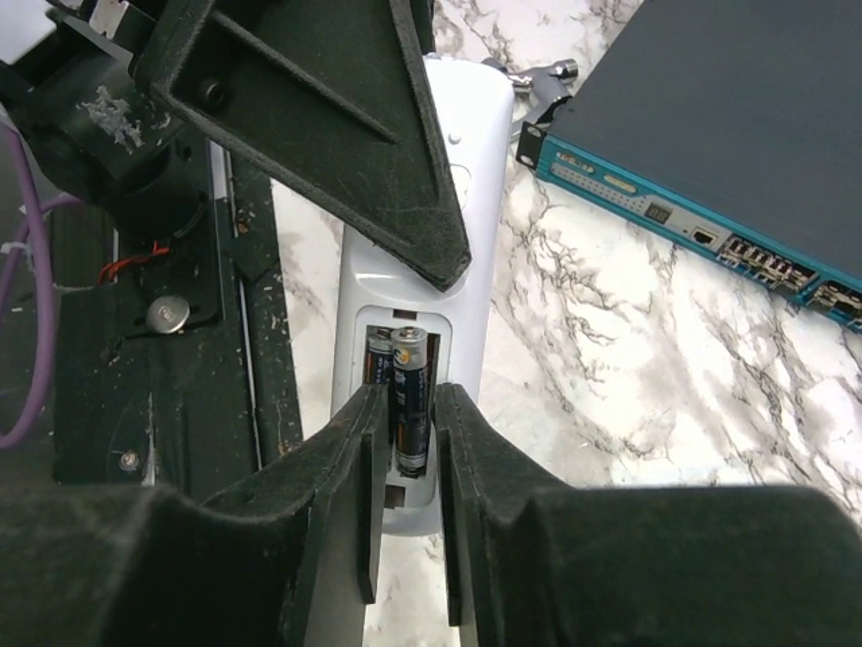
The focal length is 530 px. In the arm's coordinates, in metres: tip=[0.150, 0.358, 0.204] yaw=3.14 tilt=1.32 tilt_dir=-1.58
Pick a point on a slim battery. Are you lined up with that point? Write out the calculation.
Slim battery: pixel (408, 340)
Spot straight below the gripper: (412, 396)
Error right in the picture ~ -0.001 m
Error up in the picture ~ 0.011 m
Picture right, in the arm's axes = (cos(yaw), sin(yaw)) = (cos(3.14), sin(3.14)) = (-1.000, 0.002)
Picture up, in the arm's axes = (-sin(yaw), cos(yaw)) = (-0.002, -1.000)
Move = error right * picture right + error up * picture up = -0.001 * (-1.000, 0.002) + 0.011 * (-0.002, -1.000) = (0.001, -0.011) m
New position = tip + move = (0.150, 0.358) + (0.001, -0.011) = (0.151, 0.347) m
Length of the move = sqrt(0.001**2 + (-0.011)**2) = 0.011 m
Lined up (within 0.02 m)? 0.011 < 0.02, so yes
